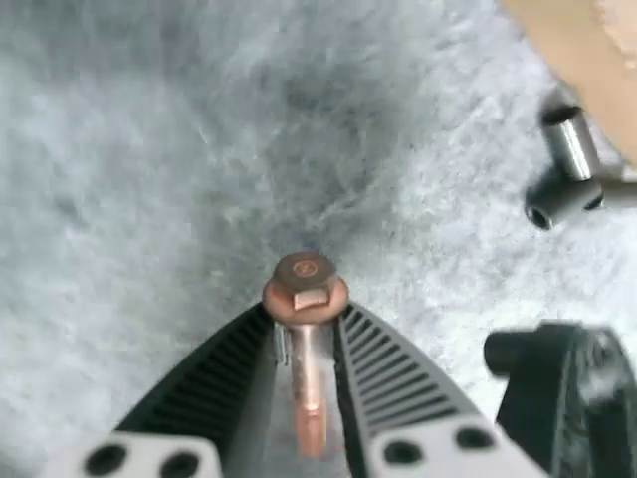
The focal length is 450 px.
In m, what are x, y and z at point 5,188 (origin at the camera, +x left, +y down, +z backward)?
(0.113, -0.018, -0.162)

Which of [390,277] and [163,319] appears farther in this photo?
[390,277]

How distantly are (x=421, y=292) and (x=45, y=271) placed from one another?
17.3 centimetres

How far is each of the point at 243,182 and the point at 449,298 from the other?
130 millimetres

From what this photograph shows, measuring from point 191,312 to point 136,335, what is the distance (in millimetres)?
24

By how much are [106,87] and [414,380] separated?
146 mm

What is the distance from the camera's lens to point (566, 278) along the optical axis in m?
0.27

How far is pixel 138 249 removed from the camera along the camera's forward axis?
7.25 inches

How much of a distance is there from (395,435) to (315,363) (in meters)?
0.05

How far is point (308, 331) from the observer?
11.1cm

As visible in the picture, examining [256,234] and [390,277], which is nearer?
[256,234]

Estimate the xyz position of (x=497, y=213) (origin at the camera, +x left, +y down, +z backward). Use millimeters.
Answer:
(-95, -13, -239)

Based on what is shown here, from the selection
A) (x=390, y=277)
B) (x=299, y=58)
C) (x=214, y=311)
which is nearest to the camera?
(x=299, y=58)

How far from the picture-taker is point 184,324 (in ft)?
0.66

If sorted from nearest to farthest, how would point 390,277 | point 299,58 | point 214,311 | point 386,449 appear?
1. point 386,449
2. point 299,58
3. point 214,311
4. point 390,277

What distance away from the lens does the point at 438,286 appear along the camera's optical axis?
24.0 centimetres

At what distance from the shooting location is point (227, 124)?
0.590 ft

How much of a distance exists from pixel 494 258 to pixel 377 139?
3.92 inches

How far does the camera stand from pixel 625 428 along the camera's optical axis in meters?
0.14

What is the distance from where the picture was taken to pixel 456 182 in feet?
0.74

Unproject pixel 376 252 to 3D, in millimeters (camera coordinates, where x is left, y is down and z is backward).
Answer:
(-29, 7, -221)

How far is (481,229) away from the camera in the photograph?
0.24m
